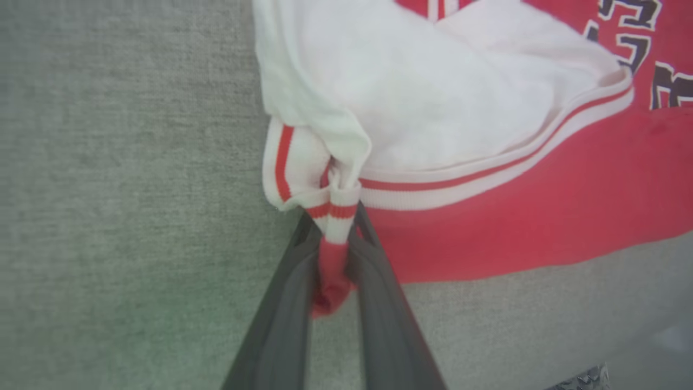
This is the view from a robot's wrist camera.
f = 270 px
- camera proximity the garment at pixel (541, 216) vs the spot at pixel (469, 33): spot at pixel (469, 33)
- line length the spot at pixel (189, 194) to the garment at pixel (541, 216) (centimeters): 15
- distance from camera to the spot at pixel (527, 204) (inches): 5
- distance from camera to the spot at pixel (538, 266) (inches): 5
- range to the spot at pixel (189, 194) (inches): 3
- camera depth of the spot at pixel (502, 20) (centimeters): 11
